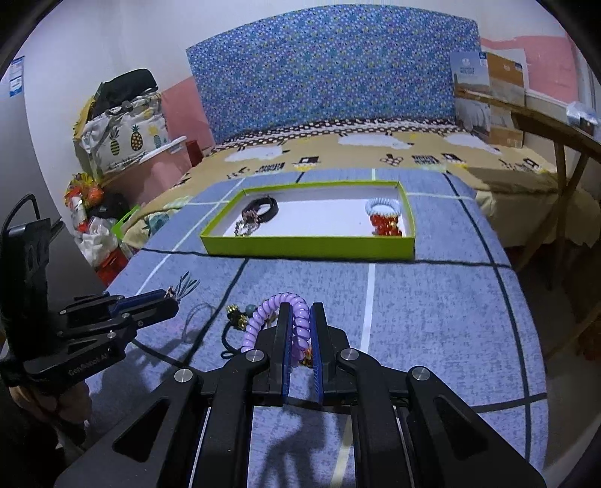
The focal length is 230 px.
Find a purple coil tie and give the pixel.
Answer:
(276, 319)

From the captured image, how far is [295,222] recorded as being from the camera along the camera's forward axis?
0.346m

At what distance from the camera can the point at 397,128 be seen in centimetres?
105.5

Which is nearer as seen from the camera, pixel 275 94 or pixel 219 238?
pixel 219 238

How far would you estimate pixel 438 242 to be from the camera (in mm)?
251

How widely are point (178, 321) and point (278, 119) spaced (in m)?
1.444

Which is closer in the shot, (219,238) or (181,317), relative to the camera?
(181,317)

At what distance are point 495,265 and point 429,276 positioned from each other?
0.318 ft

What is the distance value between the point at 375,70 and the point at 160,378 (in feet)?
5.188

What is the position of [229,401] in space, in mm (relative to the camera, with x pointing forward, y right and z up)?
(55, -20, -44)

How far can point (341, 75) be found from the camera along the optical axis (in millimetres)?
1070

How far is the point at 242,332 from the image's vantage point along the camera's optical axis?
211mm

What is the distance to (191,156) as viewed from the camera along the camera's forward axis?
128.2cm

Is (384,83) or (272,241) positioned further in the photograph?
(384,83)

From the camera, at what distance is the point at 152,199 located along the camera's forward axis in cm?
103.8

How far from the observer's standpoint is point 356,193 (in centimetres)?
36.1

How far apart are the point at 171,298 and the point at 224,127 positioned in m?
1.589

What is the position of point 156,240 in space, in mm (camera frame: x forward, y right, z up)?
(392, -278, 23)
